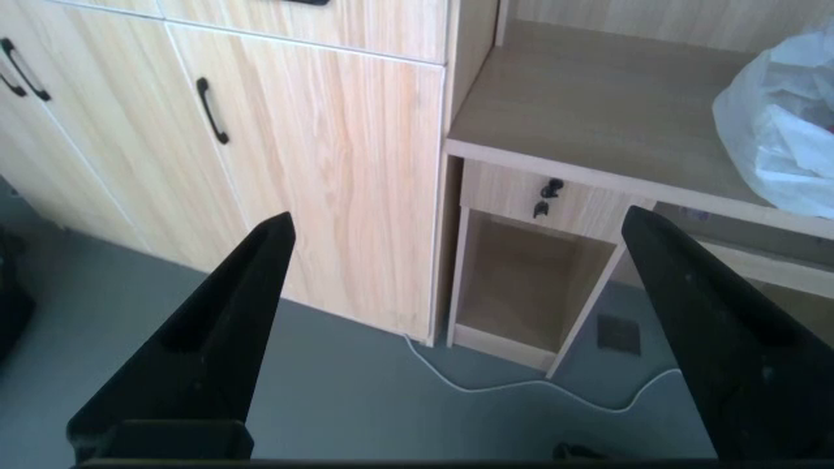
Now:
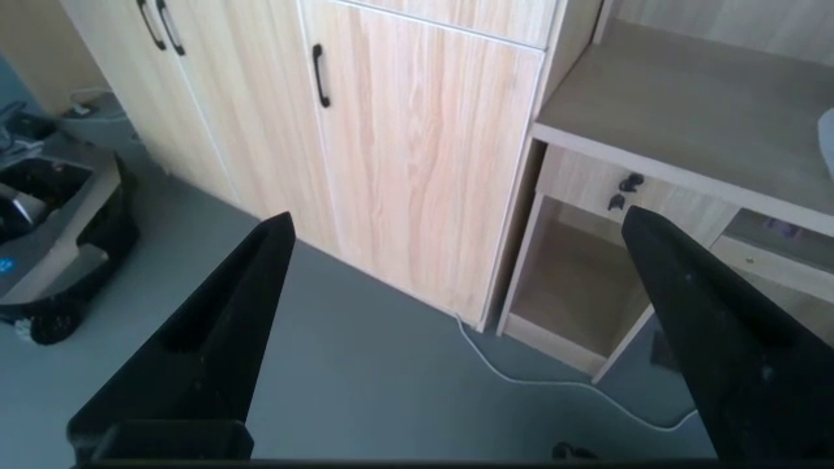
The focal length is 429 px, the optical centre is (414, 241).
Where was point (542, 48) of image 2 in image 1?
[442, 63]
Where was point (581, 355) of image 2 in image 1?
[533, 353]
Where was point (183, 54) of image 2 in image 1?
[48, 99]
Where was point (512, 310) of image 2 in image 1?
[458, 321]
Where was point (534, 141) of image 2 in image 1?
[450, 157]
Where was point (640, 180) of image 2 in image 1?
[560, 185]
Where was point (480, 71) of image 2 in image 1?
[381, 92]
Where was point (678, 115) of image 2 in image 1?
[586, 113]
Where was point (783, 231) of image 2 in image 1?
[696, 218]
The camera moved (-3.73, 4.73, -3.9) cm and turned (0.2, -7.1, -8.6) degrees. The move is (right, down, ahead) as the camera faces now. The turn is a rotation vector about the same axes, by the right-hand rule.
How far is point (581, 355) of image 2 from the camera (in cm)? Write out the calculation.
Same point in image 1: (533, 353)
Lens distortion: small
Without the rotation = (533, 353) rotated by (-0.2, 7.1, 8.6) degrees = (573, 381)
Shift in y = 381 − 355 = 26 px
Pixels from centre = 381 − 241 = 140 px
Depth = (focal length × move down − pixels from centre × move ahead) ÷ shift = (429 × 4.73 − 140 × (-3.9)) ÷ 26 = (2029.17 − (-546)) ÷ 26 = 2575.17 ÷ 26 = 99.0 cm
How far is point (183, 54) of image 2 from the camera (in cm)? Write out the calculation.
Same point in image 1: (48, 99)
Lens distortion: small
Without the rotation = (48, 99) rotated by (-0.2, 7.1, 8.6) degrees = (154, 68)
Shift in x = 154 − 183 = -29 px
Pixels from centre = 154 − 414 = -260 px
Depth = (focal length × move right − pixels from centre × move ahead) ÷ shift = (429 × (-3.73) − (-260) × (-3.9)) ÷ (-29) = (-1600.17 − 1014) ÷ (-29) = -2614.17 ÷ (-29) = 90.1 cm
